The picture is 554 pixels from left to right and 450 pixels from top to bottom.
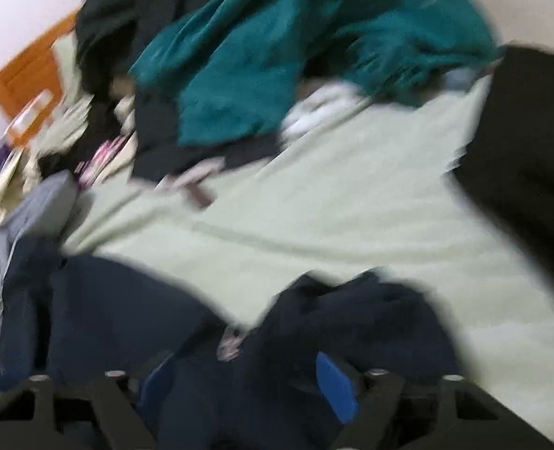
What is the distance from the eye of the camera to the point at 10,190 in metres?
0.623

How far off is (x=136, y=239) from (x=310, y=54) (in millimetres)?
334

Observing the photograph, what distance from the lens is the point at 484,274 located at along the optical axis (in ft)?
0.734

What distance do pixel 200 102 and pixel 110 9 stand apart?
1.030ft

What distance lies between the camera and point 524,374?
0.166 meters

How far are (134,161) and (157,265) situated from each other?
250 millimetres

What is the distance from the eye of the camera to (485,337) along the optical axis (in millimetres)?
193

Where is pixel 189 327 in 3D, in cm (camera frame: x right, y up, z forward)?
(-6.5, -7.5, 24.6)

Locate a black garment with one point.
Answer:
(551, 163)

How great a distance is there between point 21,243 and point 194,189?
0.837 ft

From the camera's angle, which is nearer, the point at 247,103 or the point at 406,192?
the point at 406,192

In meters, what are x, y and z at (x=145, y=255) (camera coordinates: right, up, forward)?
(-0.144, -0.031, 0.366)

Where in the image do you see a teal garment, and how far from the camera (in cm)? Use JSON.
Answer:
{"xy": [294, 46], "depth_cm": 42.4}

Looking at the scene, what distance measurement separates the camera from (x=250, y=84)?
44.3 cm

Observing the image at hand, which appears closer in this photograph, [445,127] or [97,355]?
[97,355]

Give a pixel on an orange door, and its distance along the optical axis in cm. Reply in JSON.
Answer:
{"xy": [27, 78], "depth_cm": 131.2}

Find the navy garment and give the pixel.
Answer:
[341,317]

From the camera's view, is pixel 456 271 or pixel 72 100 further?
pixel 72 100

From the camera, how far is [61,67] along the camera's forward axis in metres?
1.272

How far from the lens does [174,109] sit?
1.661ft

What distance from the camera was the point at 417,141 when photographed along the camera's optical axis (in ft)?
1.158
